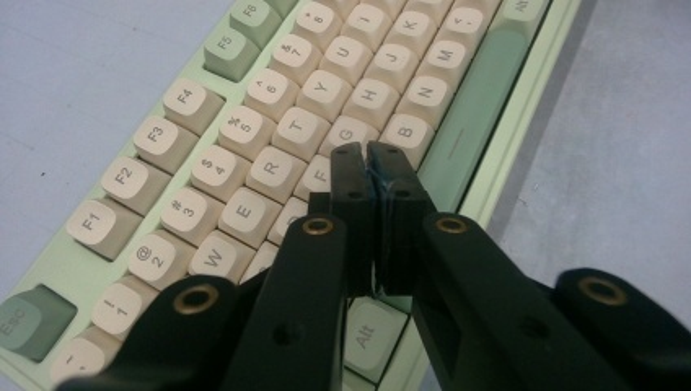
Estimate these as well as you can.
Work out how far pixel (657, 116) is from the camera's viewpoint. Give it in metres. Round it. 0.15 m
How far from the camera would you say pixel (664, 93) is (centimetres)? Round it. 15 cm
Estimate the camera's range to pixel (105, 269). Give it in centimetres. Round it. 13 cm
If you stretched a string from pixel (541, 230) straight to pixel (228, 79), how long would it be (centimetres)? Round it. 14 cm
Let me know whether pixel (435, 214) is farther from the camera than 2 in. yes
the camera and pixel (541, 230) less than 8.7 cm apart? no
